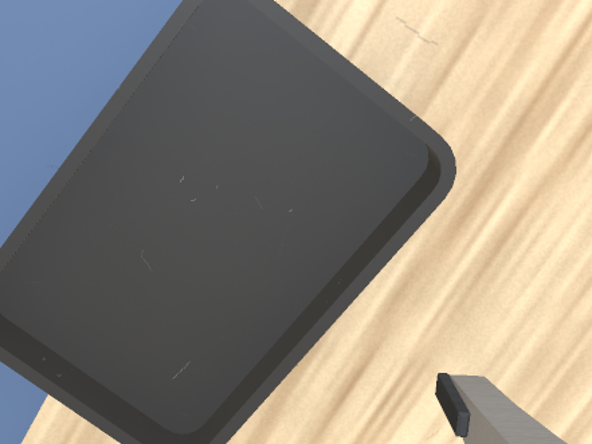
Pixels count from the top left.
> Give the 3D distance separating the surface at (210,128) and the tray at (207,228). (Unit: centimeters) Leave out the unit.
2.5
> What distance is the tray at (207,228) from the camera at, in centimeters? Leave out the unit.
21.3
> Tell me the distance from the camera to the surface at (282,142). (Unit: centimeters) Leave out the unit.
20.8
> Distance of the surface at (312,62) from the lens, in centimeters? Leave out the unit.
20.2
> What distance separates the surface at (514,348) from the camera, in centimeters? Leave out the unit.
23.0
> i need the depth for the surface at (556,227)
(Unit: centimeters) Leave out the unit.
22.1
